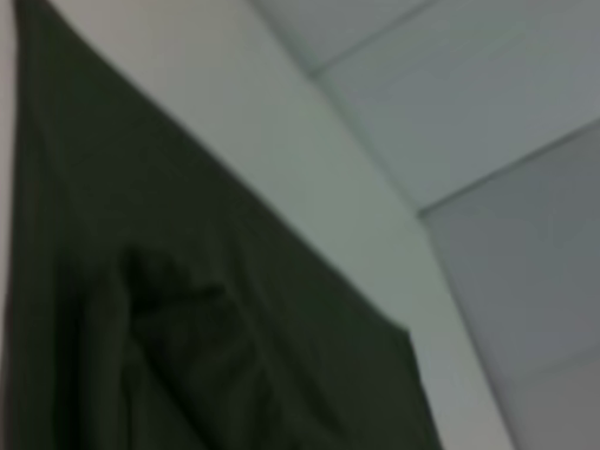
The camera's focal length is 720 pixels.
(1) Pixel (27, 395) or the point at (156, 344), farther from camera?
Solution: The point at (156, 344).
(2) Estimate depth: pixel (471, 126).
Solution: 119.1 cm.
(3) Tell me by how much pixel (398, 82) is farther from the camera than pixel (40, 37).
Solution: 72.3 cm.
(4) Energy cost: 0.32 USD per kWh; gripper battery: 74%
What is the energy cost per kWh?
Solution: 0.32 USD per kWh
(5) Let me know the depth of pixel (520, 362).
Solution: 106.3 cm.
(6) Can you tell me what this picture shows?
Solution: It is a dim, blurry view of a dark, creased, cloth-like item in front of a pale surface, with grey panels divided by thin lines at the upper right.
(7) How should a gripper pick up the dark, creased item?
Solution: Pinch one of its raised folds gently and lift slowly so that it doesn't snag.
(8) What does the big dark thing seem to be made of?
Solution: It looks like soft fabric, judging by its folds and creases.
